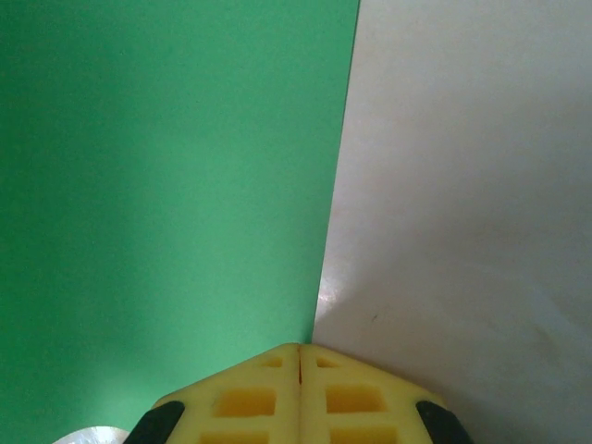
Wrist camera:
Guess how far the spot at column 329, row 209 is from the lens. Measure in cm. Tell me briefly.
=> It's about 8.1 centimetres away.
Guess how far the paper at column 167, row 185 is from the lens. Measure in cm. Tell me briefly.
=> It's about 10.8 centimetres away.
Guess how far the spot at column 210, row 83 is from the lens. Measure in cm. Tell me briefly.
=> It's about 9.2 centimetres away.
